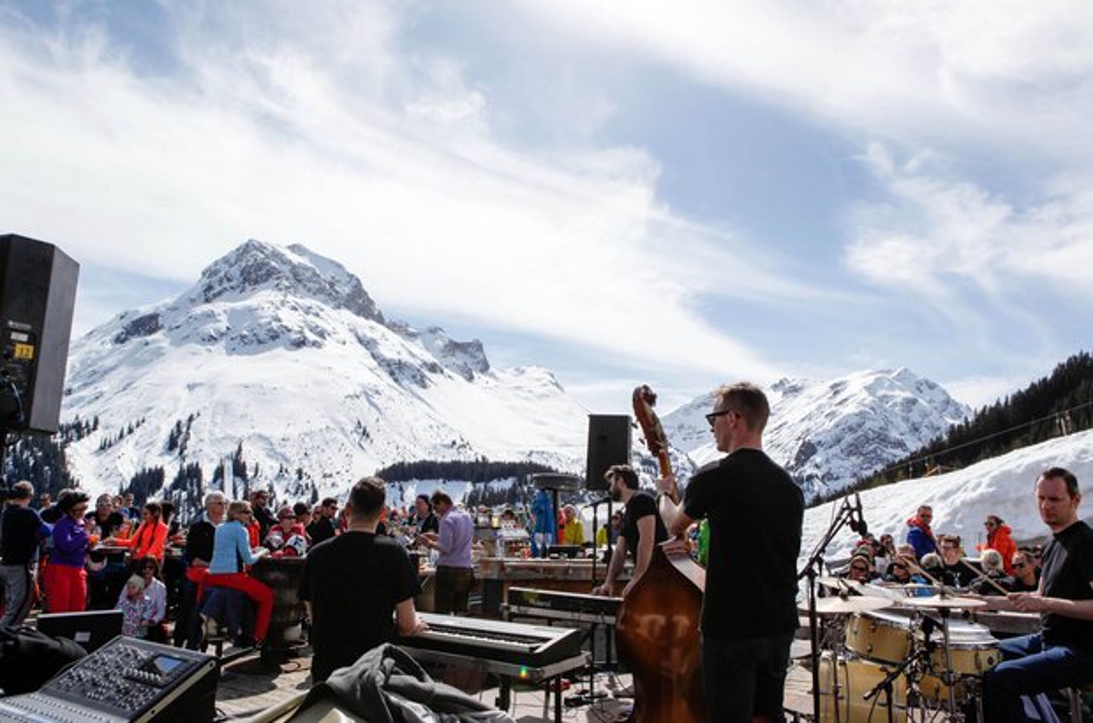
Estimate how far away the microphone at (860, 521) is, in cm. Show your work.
Edge pixels: (854, 494), (865, 537)
Actual size across the line of sight ≈ 29.4 cm
Apparent size = √((865 - 854)² + (537 - 494)²) = 44 px
Focal length ≈ 830 px
Distance = focal length × actual size / apparent size = 830 × 29.4 / 44 = 554.6 cm
